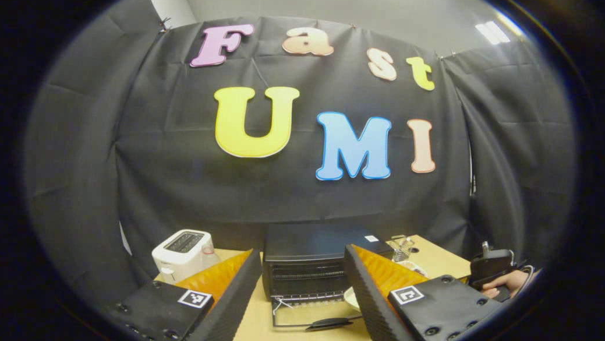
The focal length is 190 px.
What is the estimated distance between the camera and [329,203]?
758mm

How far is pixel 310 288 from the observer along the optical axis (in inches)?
17.40

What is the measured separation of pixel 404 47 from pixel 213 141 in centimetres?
127.1

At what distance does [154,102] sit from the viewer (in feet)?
1.963

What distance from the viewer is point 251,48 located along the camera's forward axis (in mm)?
693

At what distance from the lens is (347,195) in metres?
0.768

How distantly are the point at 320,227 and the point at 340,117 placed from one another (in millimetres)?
512

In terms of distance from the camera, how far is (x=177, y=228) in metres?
0.659

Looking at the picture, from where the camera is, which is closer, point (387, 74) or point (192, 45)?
point (192, 45)

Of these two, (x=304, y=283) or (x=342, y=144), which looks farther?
(x=342, y=144)

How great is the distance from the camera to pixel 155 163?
0.622m

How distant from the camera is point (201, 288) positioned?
0.074 m

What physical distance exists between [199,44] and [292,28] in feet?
1.656

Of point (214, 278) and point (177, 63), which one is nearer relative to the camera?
point (214, 278)

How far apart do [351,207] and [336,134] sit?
35.8 cm

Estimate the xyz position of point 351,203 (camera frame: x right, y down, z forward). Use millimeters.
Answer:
(211, 162, 771)

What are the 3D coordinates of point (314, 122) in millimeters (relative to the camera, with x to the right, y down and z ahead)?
(49, -226, 753)
